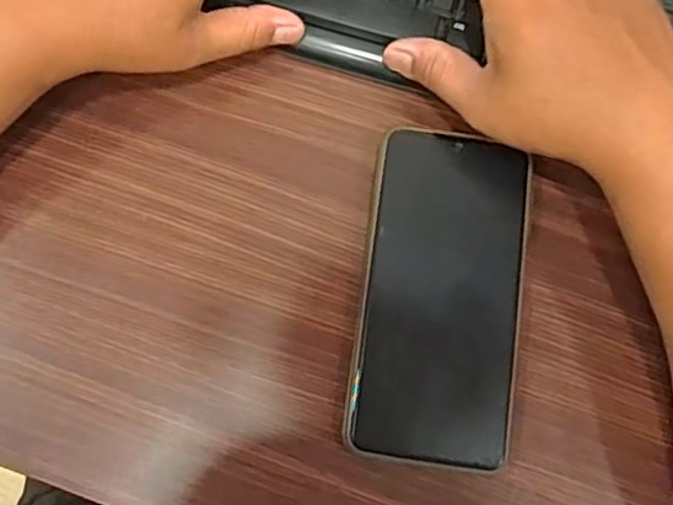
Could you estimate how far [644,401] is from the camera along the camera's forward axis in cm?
36.4

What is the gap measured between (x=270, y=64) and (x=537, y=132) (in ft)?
0.473

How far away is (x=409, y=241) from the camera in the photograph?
14.14 inches

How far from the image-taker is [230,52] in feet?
1.169

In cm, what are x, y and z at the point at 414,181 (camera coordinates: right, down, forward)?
(3.9, -3.6, 36.5)

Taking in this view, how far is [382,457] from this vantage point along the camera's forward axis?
1.125 ft

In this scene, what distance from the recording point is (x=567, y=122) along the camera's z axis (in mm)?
319

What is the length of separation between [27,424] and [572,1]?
1.034 ft

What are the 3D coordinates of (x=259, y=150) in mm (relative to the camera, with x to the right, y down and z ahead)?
(-41, -54, 374)

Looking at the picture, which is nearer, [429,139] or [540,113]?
[540,113]

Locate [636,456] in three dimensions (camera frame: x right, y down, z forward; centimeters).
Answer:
(14.4, 9.8, 35.7)

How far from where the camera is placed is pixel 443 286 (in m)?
0.356

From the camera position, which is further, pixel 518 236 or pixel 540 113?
pixel 518 236

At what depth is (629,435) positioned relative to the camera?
35.9 cm

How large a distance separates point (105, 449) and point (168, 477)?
0.113 feet

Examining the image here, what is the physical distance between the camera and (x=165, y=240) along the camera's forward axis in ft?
1.185

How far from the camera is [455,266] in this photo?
14.11 inches

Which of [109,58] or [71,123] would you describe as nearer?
[109,58]

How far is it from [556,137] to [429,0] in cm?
11.2

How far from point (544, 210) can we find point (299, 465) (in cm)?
18.1

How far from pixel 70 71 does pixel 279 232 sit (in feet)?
0.417
